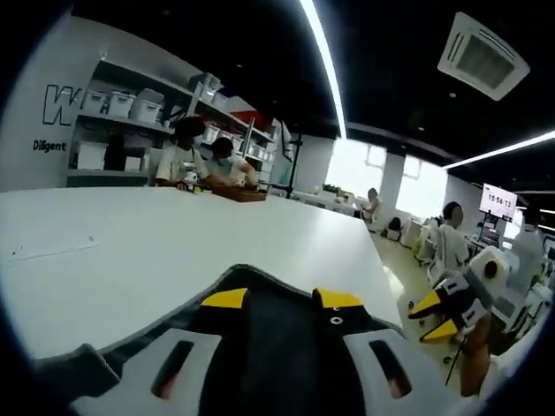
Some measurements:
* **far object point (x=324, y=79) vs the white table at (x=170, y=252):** point (x=324, y=79)
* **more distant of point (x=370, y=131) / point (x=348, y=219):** point (x=370, y=131)
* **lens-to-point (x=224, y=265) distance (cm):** 35
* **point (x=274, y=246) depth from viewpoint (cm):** 52
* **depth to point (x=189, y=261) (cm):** 32
